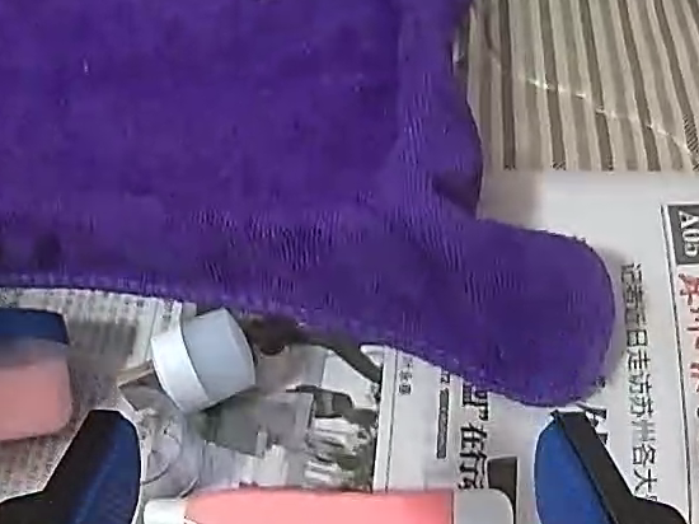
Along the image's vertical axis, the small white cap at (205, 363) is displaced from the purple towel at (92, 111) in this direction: down.
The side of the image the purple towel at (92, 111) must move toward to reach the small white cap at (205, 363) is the right.
